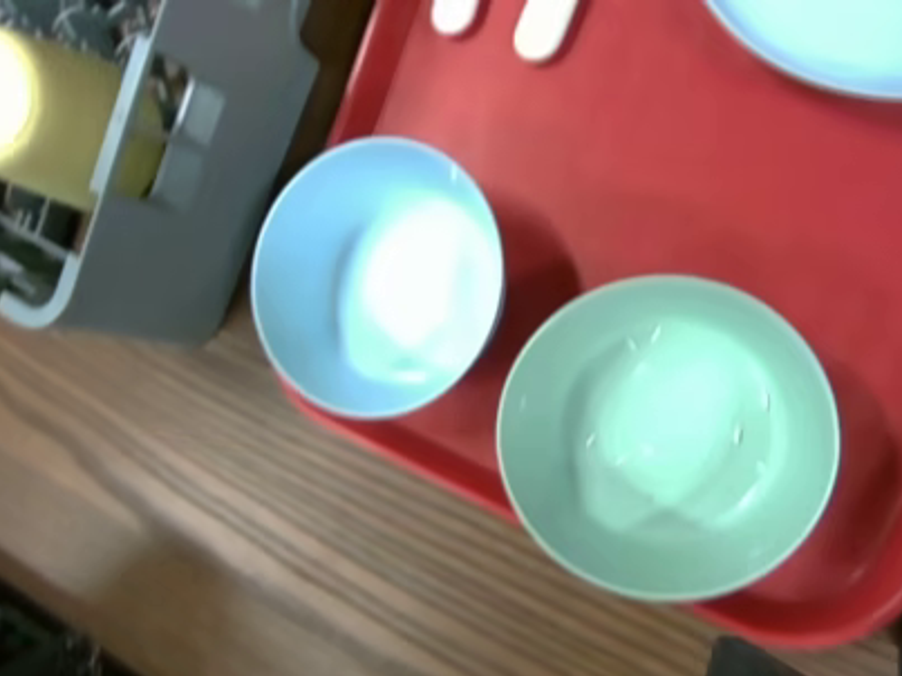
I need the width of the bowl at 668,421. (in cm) 11.8 cm.
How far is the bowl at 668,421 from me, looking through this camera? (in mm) 305 mm.
